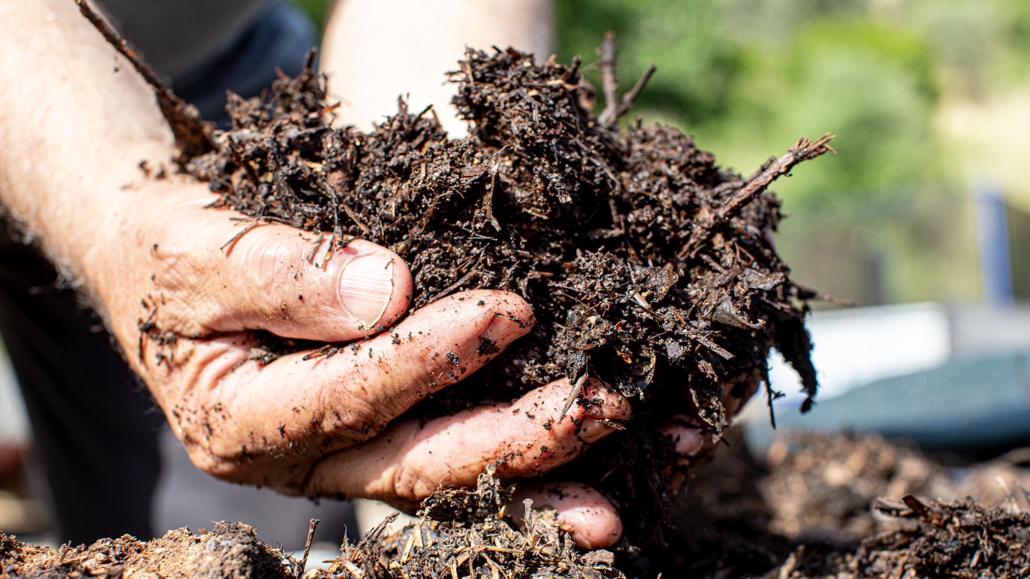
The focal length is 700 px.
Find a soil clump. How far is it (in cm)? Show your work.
Pixel: (542, 237)
Endpoints: (161, 88), (810, 361)
Span in the image = √((810 - 161)² + (361 - 88)²) = 704 px
Real span ≈ 18.0 cm
Distance from the camera = focal length · real span / span in the image = 700 · 18.0 / 704 = 17.9 cm
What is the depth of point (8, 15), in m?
0.209
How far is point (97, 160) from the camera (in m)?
0.206
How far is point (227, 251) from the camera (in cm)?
17.2
